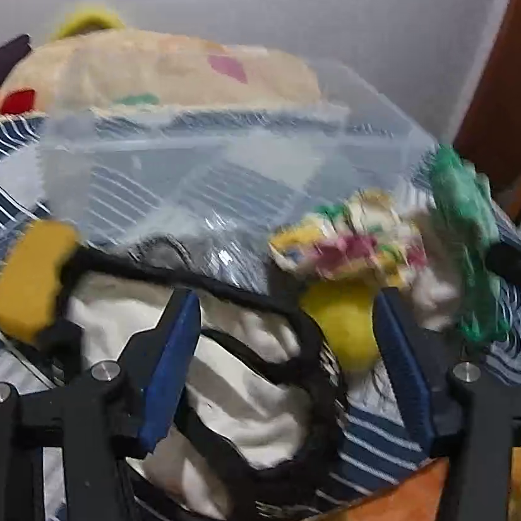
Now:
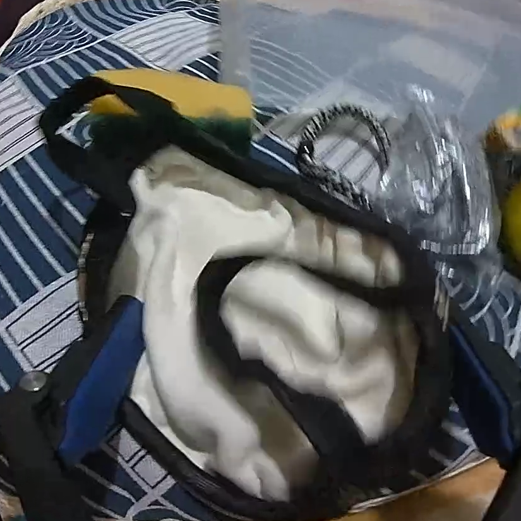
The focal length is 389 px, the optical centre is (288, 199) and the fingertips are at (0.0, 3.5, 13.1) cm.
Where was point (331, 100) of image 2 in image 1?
[150, 230]
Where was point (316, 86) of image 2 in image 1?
[145, 212]
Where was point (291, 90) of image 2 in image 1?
[121, 220]
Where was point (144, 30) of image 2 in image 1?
[15, 162]
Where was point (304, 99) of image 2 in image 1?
[131, 228]
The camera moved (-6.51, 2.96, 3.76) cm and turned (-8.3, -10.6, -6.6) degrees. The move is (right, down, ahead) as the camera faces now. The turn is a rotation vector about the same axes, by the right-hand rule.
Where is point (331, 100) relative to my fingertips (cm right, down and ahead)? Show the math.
Match in image 1: (150, 230)
Lens distortion: too large to triangulate
Depth ≈ 19.9 cm
Right of the camera ≈ 2.3 cm
Down from the camera ≈ -5.2 cm
From the fingertips = (right, down, depth) − fingertips = (2.3, -5.2, 19.9) − (0.0, 3.5, 13.1) = (2.3, -8.7, 6.8) cm
Would the fingertips close on that exact spot? no
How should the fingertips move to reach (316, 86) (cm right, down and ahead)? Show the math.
Match in image 1: (145, 212)
Lens distortion: too large to triangulate
Depth ≈ 19.1 cm
Right of the camera ≈ 1.4 cm
Down from the camera ≈ -5.7 cm
From the fingertips = (right, down, depth) − fingertips = (1.4, -5.7, 19.1) − (0.0, 3.5, 13.1) = (1.4, -9.2, 6.0) cm
Would the fingertips close on that exact spot? no
